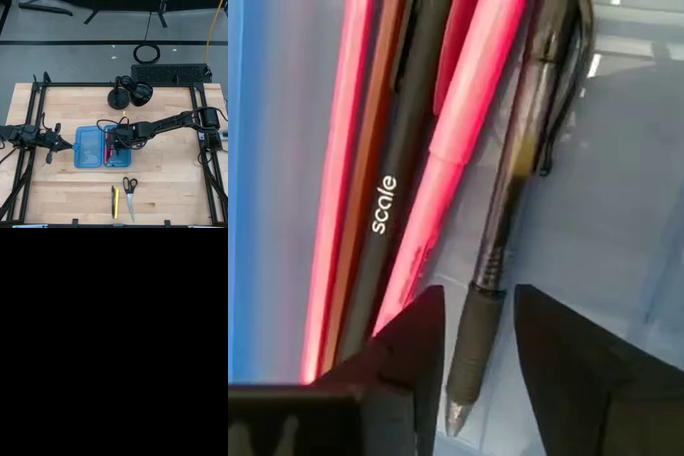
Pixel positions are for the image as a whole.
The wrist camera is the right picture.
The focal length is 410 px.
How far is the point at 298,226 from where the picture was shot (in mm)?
135

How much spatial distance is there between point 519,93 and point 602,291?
0.054 meters

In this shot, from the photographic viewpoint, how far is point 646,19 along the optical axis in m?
0.089

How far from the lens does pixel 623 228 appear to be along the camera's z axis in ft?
0.330

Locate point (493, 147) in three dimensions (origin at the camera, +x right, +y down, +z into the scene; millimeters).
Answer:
(9, -21, 106)

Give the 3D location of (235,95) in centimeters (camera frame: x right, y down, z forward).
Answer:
(-7.4, -4.4, 13.4)

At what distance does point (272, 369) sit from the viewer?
15.7 centimetres

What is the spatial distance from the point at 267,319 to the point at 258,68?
0.292ft

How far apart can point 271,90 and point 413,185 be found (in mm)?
59

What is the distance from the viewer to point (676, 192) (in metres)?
0.095

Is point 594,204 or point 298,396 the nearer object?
point 298,396

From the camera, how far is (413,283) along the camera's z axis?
0.379ft

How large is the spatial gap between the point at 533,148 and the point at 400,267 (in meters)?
0.048

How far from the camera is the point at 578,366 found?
66 millimetres

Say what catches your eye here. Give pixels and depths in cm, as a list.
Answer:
- black pen (507,240): 10.4 cm

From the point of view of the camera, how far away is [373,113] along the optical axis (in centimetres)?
10.8

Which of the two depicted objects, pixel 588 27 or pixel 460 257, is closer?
pixel 588 27

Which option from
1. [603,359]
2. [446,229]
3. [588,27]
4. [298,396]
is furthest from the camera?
[446,229]
